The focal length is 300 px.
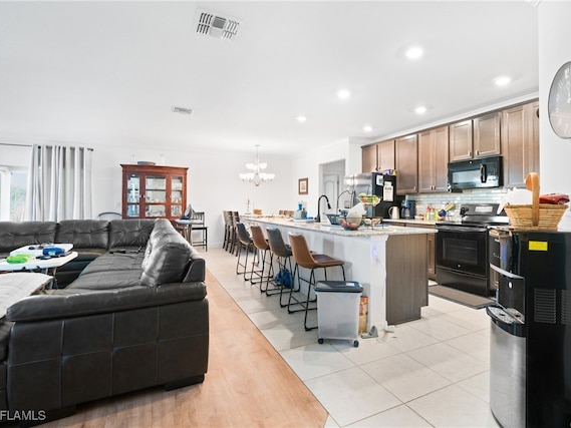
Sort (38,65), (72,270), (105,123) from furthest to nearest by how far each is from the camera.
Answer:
(105,123)
(72,270)
(38,65)

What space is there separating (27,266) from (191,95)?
257cm

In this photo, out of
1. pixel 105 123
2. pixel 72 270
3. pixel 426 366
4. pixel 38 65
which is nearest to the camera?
pixel 426 366

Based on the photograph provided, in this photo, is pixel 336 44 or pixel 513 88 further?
pixel 513 88

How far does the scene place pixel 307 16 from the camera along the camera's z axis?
224 centimetres

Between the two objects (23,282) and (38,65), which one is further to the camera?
(38,65)

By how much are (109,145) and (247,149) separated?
3.12 m

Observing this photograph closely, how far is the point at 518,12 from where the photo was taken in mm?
2098

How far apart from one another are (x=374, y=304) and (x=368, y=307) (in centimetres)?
7

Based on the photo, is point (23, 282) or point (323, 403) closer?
point (323, 403)

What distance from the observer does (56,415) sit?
160 cm

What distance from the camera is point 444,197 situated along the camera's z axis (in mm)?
4873

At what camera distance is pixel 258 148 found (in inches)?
295

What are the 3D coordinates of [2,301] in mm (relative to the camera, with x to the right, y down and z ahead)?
(-1591, 492, 1756)

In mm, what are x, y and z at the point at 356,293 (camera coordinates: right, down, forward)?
(587, 649, 2420)

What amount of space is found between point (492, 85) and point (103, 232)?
5510mm

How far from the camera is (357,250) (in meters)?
2.76

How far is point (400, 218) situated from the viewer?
548cm

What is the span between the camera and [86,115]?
493cm

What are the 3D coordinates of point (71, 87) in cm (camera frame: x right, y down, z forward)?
(-258, -153, 374)

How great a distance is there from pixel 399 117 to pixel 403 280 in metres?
2.95

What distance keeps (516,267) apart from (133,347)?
2.05 metres

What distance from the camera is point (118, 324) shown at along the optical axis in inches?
66.6
